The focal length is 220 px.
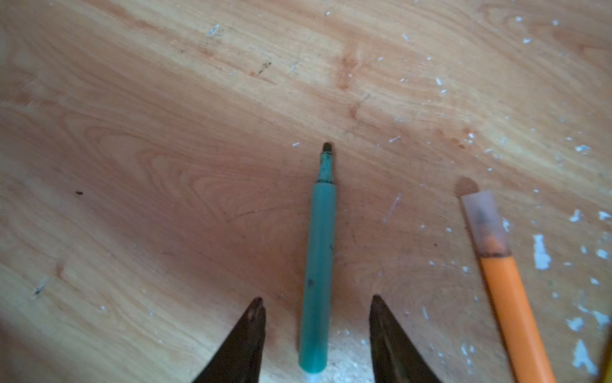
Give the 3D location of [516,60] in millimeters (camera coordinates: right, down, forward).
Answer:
(153, -89, 151)

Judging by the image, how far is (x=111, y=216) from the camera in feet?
0.479

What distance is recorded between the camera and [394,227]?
0.138m

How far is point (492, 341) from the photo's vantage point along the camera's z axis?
0.418ft

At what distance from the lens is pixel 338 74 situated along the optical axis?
155mm

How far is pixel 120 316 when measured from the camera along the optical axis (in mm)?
137

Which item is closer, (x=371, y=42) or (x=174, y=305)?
(x=174, y=305)

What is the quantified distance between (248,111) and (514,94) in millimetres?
188

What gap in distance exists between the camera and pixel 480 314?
0.129 m

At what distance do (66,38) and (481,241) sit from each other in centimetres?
31.7

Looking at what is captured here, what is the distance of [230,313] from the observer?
0.135 meters

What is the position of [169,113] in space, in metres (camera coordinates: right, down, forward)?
(-0.096, -0.051, 0.155)

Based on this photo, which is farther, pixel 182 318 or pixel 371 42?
pixel 371 42

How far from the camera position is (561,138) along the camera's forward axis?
14.2 cm

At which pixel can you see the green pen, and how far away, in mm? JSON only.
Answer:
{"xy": [320, 249], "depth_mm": 126}

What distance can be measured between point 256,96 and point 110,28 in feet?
0.411

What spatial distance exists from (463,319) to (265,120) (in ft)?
0.556
